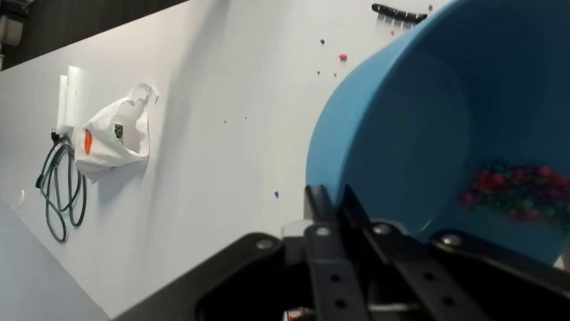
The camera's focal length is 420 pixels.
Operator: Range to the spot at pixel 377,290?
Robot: approximately 120 mm
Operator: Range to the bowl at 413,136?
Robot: approximately 241 mm
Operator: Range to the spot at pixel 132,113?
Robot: approximately 1034 mm
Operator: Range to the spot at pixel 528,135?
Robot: approximately 234 mm
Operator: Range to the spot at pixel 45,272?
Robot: approximately 1322 mm
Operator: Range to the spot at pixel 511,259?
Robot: approximately 115 mm
